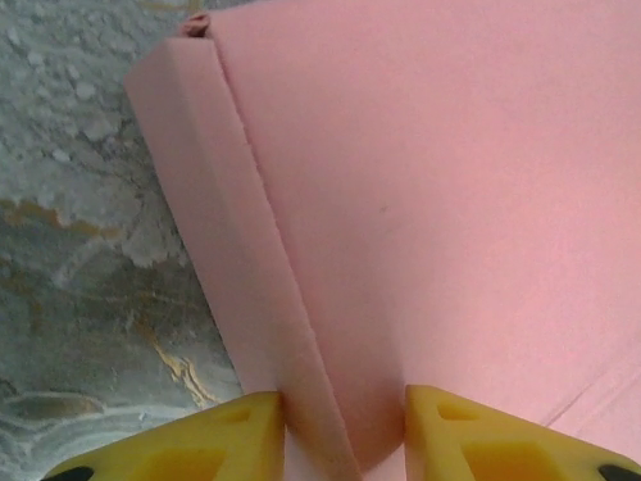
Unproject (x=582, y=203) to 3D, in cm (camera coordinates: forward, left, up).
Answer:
(11.2, -6.0, 0.8)

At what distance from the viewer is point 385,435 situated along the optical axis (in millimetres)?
90

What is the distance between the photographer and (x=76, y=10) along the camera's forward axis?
3.73 inches

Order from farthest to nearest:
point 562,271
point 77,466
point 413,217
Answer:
point 562,271, point 413,217, point 77,466

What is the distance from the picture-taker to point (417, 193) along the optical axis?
89mm

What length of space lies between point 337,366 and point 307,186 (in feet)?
0.098

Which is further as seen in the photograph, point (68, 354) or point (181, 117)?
point (68, 354)

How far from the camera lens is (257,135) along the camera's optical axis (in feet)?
0.240

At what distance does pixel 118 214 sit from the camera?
0.337ft

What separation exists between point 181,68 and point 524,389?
9.5 cm

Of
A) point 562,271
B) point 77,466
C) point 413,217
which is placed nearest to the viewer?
point 77,466

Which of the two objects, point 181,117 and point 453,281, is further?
point 453,281

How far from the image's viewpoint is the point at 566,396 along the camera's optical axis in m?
0.117

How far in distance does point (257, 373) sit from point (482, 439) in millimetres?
45

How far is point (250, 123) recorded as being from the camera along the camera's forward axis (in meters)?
0.073

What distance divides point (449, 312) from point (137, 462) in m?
0.059

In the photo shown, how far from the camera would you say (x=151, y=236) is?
10.7 cm

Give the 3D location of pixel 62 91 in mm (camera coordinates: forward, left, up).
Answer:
(95, 49, 28)

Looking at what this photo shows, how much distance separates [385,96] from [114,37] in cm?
5.6

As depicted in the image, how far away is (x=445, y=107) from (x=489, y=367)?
0.054 m

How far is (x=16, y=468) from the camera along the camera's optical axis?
0.099 meters

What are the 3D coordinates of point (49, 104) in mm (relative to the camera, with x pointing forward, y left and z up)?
(94, 51, 26)
